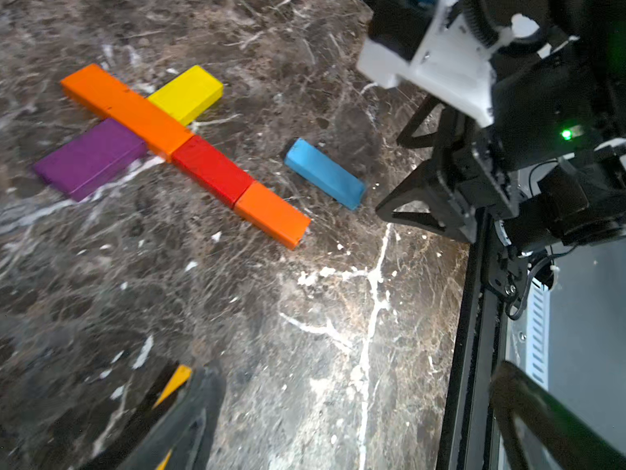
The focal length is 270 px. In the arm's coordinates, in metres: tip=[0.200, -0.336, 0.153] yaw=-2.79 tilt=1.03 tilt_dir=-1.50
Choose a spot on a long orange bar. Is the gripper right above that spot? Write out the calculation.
Long orange bar: pixel (89, 86)
Going straight down, the gripper lands at: (273, 375)
Offset right in the image ≈ -0.171 m
Offset up in the image ≈ 0.184 m
Image right, in the arm's axes = (cos(yaw), sin(yaw)) = (cos(-2.79), sin(-2.79)) = (-0.939, -0.344)
Image up, in the arm's axes = (-sin(yaw), cos(yaw)) = (0.344, -0.939)
Move = offset right × image right + offset up × image up = -0.171 × (-0.939, -0.344) + 0.184 × (0.344, -0.939) = (0.224, -0.114) m
Target = tip + move = (0.200, -0.336) + (0.224, -0.114) = (0.424, -0.450) m
Distance to move = √(0.224² + (-0.114)²) = 0.251 m
Lined up (within 0.02 m)? 0.251 ≥ 0.02, so no
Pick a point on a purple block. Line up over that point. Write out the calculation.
Purple block: pixel (87, 162)
Going straight down, the gripper lands at: (273, 375)
Offset right in the image ≈ -0.151 m
Offset up in the image ≈ 0.123 m
Image right, in the arm's axes = (cos(yaw), sin(yaw)) = (cos(-2.79), sin(-2.79)) = (-0.939, -0.344)
Image up, in the arm's axes = (-sin(yaw), cos(yaw)) = (0.344, -0.939)
Move = offset right × image right + offset up × image up = -0.151 × (-0.939, -0.344) + 0.123 × (0.344, -0.939) = (0.184, -0.064) m
Target = tip + move = (0.200, -0.336) + (0.184, -0.064) = (0.384, -0.400) m
Distance to move = √(0.184² + (-0.064)²) = 0.195 m
Lined up before moving (within 0.02 m)? 0.195 ≥ 0.02, so no
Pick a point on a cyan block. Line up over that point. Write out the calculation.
Cyan block: pixel (306, 160)
Going straight down, the gripper lands at: (273, 375)
Offset right in the image ≈ 0.004 m
Offset up in the image ≈ 0.181 m
Image right, in the arm's axes = (cos(yaw), sin(yaw)) = (cos(-2.79), sin(-2.79)) = (-0.939, -0.344)
Image up, in the arm's axes = (-sin(yaw), cos(yaw)) = (0.344, -0.939)
Move = offset right × image right + offset up × image up = 0.004 × (-0.939, -0.344) + 0.181 × (0.344, -0.939) = (0.059, -0.171) m
Target = tip + move = (0.200, -0.336) + (0.059, -0.171) = (0.259, -0.507) m
Distance to move = √(0.059² + (-0.171)²) = 0.181 m
Lined up before moving (within 0.02 m)? 0.181 ≥ 0.02, so no
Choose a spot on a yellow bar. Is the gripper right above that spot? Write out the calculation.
Yellow bar: pixel (193, 91)
Going straight down, the gripper lands at: (273, 375)
Offset right in the image ≈ -0.107 m
Offset up in the image ≈ 0.214 m
Image right, in the arm's axes = (cos(yaw), sin(yaw)) = (cos(-2.79), sin(-2.79)) = (-0.939, -0.344)
Image up, in the arm's axes = (-sin(yaw), cos(yaw)) = (0.344, -0.939)
Move = offset right × image right + offset up × image up = -0.107 × (-0.939, -0.344) + 0.214 × (0.344, -0.939) = (0.174, -0.164) m
Target = tip + move = (0.200, -0.336) + (0.174, -0.164) = (0.374, -0.500) m
Distance to move = √(0.174² + (-0.164)²) = 0.239 m
Lined up (within 0.02 m)? 0.239 ≥ 0.02, so no
